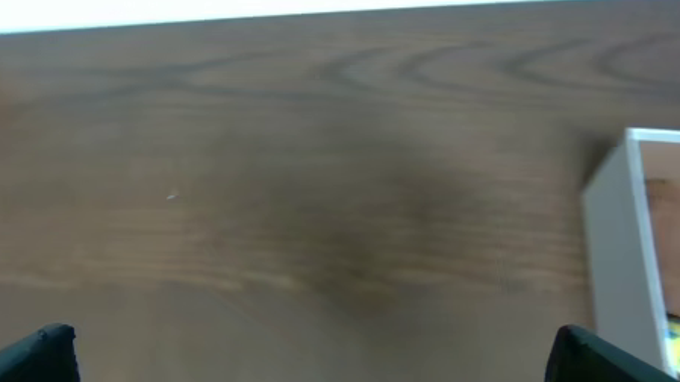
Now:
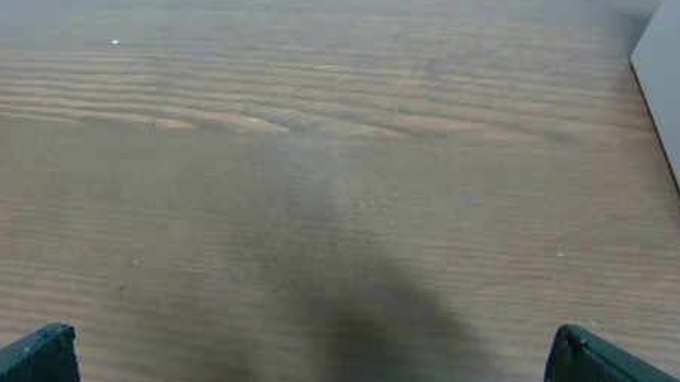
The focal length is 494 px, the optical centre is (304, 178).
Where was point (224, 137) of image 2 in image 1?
[266, 297]
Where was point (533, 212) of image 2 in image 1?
[489, 361]
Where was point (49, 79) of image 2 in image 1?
[129, 241]
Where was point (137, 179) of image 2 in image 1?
[209, 340]
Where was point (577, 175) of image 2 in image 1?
[525, 324]
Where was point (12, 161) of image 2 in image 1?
[120, 326]
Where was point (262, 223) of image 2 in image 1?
[300, 378]
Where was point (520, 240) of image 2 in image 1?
out of view
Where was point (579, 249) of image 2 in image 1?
out of view
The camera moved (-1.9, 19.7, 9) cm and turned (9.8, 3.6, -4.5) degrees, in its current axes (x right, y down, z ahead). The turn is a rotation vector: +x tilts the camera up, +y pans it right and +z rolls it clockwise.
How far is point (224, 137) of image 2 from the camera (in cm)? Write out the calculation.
Same point in image 1: (266, 297)
Lens distortion: small
Corrected for the turn = (266, 297) rotated by (-9.8, -3.6, 4.5) degrees = (218, 388)
Parallax in y = 388 - 137 = 251 px
Pixels from centre = 388 - 178 = 210 px
Depth = (focal length * move down - pixels from centre * move ahead) / parallax = (494 * 19.7 - 210 * 9) / 251 = (9731.8 - 1890) / 251 = 7841.8 / 251 = 31.2 cm
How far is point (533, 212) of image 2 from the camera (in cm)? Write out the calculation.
Same point in image 1: (489, 361)
Lens distortion: small
Corrected for the turn = (489, 361) rotated by (-9.8, -3.6, 4.5) degrees = (449, 474)
Parallax in y = 474 - 212 = 262 px
Pixels from centre = 474 - 178 = 296 px
Depth = (focal length * move down - pixels from centre * move ahead) / parallax = (494 * 19.7 - 296 * 9) / 262 = (9731.8 - 2664) / 262 = 7067.8 / 262 = 27.0 cm
